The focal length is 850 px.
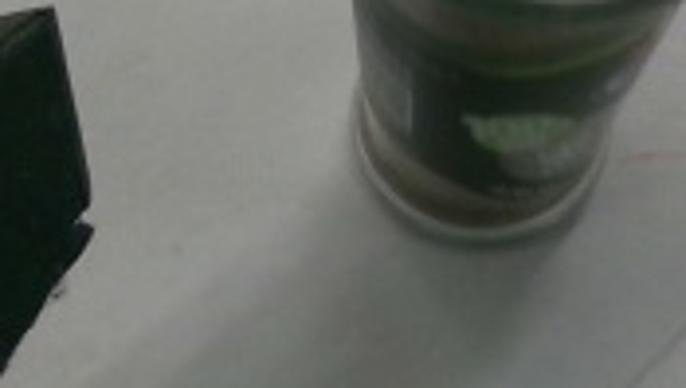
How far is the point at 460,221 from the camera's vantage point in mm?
130

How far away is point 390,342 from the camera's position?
133 mm

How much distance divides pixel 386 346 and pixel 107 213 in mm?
50

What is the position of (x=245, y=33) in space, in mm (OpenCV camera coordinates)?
(-17, -29, 152)

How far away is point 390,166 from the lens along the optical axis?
127 mm

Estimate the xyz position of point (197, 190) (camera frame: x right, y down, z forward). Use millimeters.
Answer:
(-23, -1, 144)

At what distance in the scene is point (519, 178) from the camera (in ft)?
0.357

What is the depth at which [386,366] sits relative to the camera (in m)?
0.132

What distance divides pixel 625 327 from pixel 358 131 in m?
0.054

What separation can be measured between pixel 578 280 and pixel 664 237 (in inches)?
0.64

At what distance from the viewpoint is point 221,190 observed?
143mm

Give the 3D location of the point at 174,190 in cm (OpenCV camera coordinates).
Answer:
(-2.7, -0.1, 14.4)

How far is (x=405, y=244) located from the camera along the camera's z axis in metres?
0.138

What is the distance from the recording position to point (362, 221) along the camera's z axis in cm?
14.0

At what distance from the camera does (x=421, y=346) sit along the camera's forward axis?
13.3 centimetres

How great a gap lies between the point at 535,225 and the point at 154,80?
6.9cm
